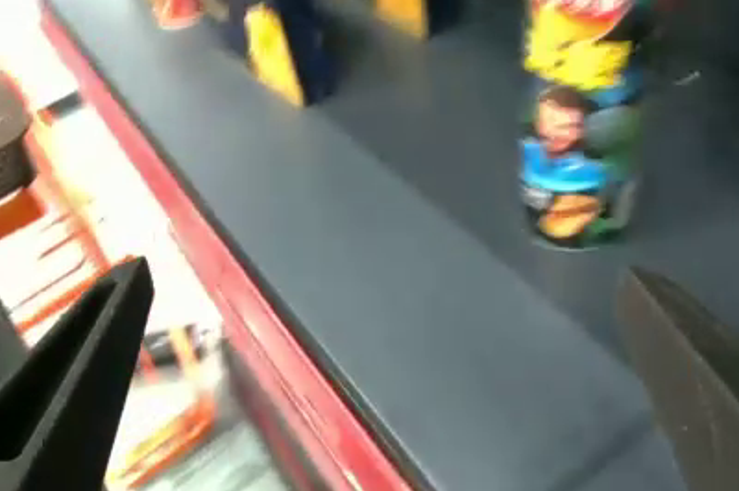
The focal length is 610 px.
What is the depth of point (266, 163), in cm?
47.6
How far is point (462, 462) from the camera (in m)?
0.31
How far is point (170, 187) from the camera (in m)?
0.49
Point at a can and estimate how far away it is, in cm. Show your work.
Location: (588, 0)
Endpoints: (528, 103), (637, 109)
Span in the image = √((637 − 528)² + (109 − 103)²) = 109 px
Actual span ≈ 5.4 cm
Distance = focal length × actual span ÷ span in the image = 610 × 5.4 ÷ 109 = 30.2 cm
